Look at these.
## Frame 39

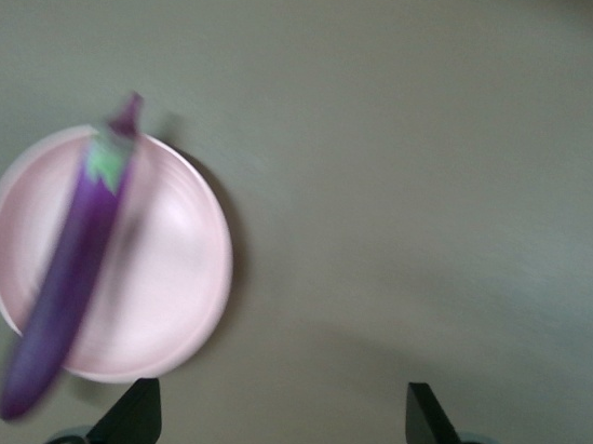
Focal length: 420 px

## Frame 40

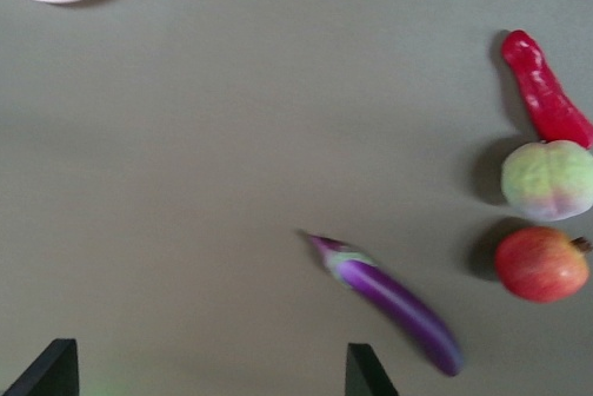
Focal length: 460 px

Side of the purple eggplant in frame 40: right.
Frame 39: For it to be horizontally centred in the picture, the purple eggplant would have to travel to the right.
